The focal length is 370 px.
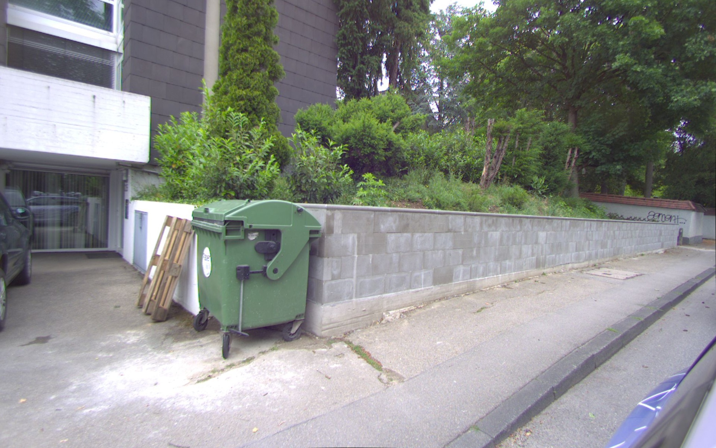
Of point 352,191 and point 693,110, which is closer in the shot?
point 352,191

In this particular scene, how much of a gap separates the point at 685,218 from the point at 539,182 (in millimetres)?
11927

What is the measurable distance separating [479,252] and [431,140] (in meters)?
6.27

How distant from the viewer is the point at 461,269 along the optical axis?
5.76 metres

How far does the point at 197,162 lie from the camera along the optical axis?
4.69m

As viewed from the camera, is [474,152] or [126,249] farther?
[474,152]

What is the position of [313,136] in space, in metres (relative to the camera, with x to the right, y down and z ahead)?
(-0.70, -1.40, 6.49)

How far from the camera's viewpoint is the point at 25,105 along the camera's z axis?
6452 millimetres

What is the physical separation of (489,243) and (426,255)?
5.61 ft

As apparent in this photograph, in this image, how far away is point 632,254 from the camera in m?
12.3

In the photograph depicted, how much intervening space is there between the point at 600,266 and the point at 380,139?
6849 millimetres

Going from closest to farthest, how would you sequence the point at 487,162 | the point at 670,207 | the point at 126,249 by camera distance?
1. the point at 126,249
2. the point at 487,162
3. the point at 670,207

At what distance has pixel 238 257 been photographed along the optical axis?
3.45 m

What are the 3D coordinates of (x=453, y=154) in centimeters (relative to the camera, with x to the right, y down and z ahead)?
(323, -202, 1190)

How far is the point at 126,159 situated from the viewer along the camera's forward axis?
7470 mm

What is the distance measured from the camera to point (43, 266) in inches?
284

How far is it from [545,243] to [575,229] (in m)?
1.65

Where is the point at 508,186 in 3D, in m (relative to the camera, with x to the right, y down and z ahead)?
(4.82, -1.00, 11.45)

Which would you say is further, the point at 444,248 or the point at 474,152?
the point at 474,152

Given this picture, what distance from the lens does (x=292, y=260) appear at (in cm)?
368

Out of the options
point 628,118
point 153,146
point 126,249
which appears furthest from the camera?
point 628,118

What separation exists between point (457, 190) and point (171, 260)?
689cm

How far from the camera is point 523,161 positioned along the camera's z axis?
41.2 ft
